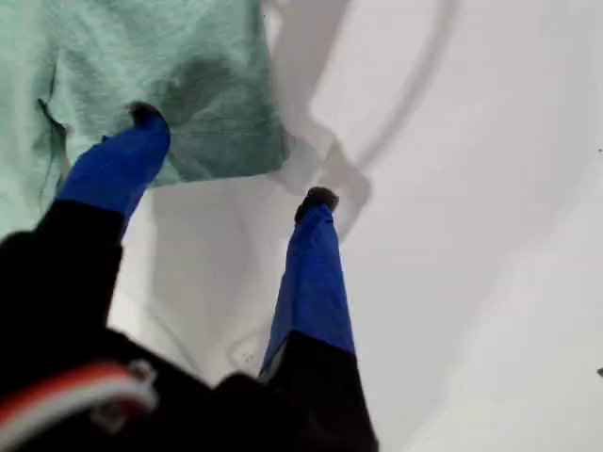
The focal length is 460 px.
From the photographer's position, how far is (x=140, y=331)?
0.257m

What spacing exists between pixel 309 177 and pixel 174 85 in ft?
0.219

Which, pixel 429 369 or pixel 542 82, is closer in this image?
pixel 542 82

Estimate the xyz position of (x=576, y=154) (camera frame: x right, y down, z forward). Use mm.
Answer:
(105, -27, 177)

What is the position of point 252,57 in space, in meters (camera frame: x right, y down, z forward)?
(-0.018, -0.065, 0.179)

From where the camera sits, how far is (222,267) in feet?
0.743

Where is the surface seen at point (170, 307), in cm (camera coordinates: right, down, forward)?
(-6.8, 4.3, 24.4)

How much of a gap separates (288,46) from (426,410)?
0.634 feet

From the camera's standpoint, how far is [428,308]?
21.8cm

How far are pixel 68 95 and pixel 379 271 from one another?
15.5cm

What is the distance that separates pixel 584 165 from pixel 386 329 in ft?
0.362

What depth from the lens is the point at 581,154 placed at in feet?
0.579

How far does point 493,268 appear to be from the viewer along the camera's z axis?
20.4 cm

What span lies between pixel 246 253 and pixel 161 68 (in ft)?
0.292

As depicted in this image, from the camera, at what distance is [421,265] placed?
8.22 inches

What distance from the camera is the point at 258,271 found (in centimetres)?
22.4

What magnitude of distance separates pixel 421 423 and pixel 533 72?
183 mm

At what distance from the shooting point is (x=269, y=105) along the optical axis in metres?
0.186

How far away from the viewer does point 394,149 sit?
188 millimetres
